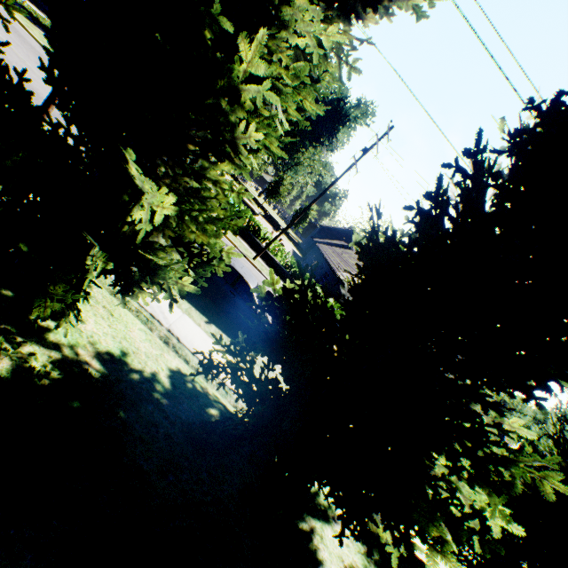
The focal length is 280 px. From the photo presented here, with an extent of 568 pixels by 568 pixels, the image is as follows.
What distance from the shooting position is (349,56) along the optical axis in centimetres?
484

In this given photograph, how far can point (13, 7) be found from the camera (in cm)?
545

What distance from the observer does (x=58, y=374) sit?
3889 mm

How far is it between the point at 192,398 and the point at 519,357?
5453 millimetres

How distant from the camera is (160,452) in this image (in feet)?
13.5

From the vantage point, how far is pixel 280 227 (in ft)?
150

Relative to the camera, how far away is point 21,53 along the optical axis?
13.0 m

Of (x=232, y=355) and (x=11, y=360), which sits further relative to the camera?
(x=232, y=355)

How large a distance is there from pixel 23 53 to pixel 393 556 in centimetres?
2216

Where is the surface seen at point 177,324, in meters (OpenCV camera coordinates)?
(-2.86, 1.08, 7.60)

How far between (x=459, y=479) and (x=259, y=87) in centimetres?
489

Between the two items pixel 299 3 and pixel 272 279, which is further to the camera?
pixel 272 279

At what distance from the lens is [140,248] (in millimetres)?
4250

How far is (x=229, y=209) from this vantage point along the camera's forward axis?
5.39 m

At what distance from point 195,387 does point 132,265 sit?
296 cm

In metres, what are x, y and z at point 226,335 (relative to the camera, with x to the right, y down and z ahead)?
(-1.87, 1.67, 9.29)

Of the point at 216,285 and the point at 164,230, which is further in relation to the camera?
the point at 216,285

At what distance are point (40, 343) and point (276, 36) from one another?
5.36 metres

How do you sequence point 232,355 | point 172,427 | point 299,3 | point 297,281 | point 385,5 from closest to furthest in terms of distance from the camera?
1. point 299,3
2. point 385,5
3. point 172,427
4. point 232,355
5. point 297,281

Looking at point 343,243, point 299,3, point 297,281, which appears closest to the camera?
point 299,3

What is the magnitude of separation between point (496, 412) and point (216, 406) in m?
4.93

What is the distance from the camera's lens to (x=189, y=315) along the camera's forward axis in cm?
837

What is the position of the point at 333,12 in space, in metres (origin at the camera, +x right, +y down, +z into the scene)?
(0.75, -4.15, 4.35)
